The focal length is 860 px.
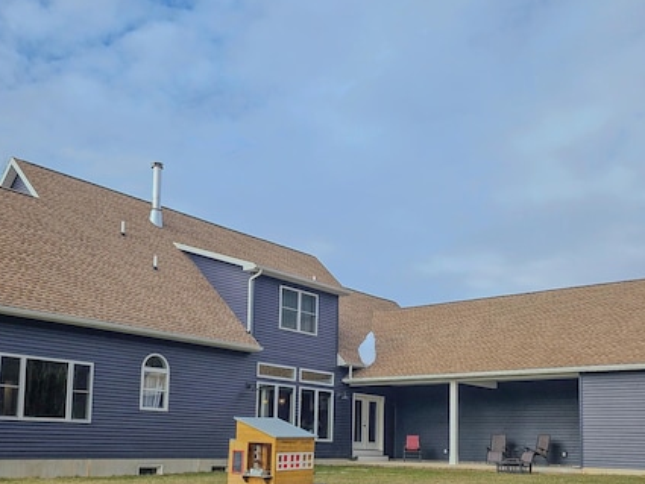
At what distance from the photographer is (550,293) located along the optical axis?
89.1 feet

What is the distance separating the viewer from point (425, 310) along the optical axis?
29531 mm

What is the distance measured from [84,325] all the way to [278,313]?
7.45 metres

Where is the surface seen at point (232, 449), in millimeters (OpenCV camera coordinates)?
(-1348, 3129, 12865)

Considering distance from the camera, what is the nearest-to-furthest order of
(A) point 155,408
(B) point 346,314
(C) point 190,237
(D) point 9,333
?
(D) point 9,333 < (A) point 155,408 < (C) point 190,237 < (B) point 346,314

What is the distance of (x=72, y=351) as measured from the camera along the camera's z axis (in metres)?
16.9

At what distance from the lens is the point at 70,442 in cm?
1673

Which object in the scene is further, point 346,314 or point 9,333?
point 346,314

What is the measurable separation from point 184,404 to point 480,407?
419 inches

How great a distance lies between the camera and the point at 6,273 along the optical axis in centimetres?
1622

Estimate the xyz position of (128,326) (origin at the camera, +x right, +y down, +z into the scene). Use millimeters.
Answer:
(-4024, 1762, 17742)

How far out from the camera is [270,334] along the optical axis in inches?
911

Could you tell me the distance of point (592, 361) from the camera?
2169 cm

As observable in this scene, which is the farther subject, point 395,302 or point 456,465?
point 395,302

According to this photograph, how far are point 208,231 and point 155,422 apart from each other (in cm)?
808

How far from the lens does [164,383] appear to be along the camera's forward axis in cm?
1916

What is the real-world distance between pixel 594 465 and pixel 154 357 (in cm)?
1124

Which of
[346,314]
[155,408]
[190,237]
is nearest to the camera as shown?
[155,408]

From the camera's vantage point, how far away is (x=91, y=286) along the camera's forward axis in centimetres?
1803

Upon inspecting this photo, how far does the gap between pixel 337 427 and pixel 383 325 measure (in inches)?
196

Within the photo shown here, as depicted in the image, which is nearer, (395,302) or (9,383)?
(9,383)

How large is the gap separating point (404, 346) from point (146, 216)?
30.0 feet

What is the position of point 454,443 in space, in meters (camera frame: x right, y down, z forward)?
(3.77, 5.76, 24.45)
